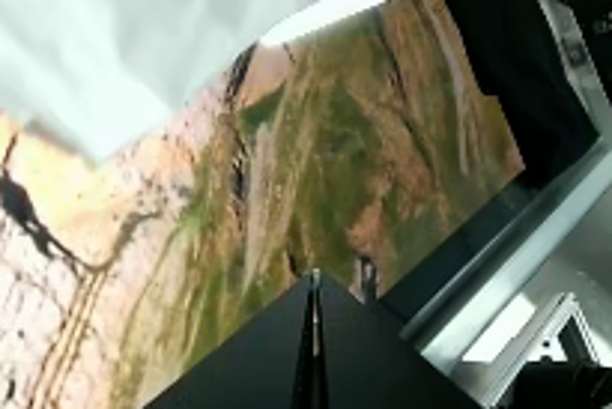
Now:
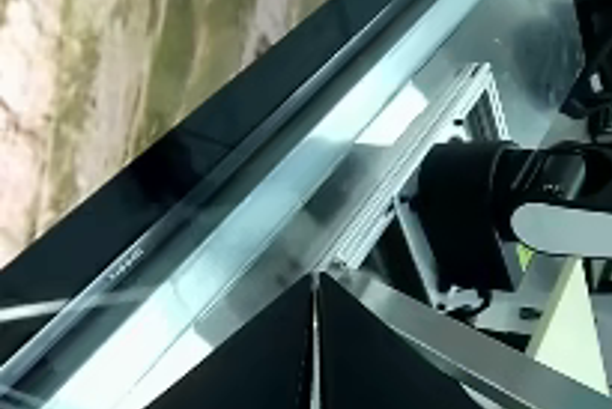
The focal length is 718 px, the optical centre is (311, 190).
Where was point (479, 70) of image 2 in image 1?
[565, 298]
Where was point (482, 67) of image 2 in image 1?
[567, 296]
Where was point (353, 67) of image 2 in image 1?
[456, 300]
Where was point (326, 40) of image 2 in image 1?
[431, 282]
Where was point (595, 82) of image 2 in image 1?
out of view
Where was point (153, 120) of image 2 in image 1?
hidden
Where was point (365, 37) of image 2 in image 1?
[462, 278]
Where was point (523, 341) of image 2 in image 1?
out of view
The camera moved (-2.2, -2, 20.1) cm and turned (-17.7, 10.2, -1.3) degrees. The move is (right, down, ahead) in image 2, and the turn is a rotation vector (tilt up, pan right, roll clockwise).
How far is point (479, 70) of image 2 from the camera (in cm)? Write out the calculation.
In image 1: (565, 298)
Lens distortion: small
Corrected for the turn = (565, 298) rotated by (17.7, -10.2, 1.3) degrees = (428, 78)
Disparity in x = 428 - 479 = -51 px
Pixels from centre = 428 - 311 = 117 px
Depth = (focal length * move right - pixels from centre * move ahead) / disparity = (718 * (-2.2) - 117 * 20.1) / (-51) = (-1579.6 - 2351.7) / (-51) = -3931.3 / (-51) = 77.1 cm
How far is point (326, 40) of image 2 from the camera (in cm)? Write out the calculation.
In image 1: (431, 282)
Lens distortion: small
Corrected for the turn = (431, 282) rotated by (17.7, -10.2, 1.3) degrees = (302, 59)
Disparity in x = 302 - 326 = -24 px
Pixels from centre = 302 - 311 = -9 px
Depth = (focal length * move right - pixels from centre * move ahead) / disparity = (718 * (-2.2) - (-9) * 20.1) / (-24) = (-1579.6 - (-180.9)) / (-24) = -1398.7 / (-24) = 58.3 cm
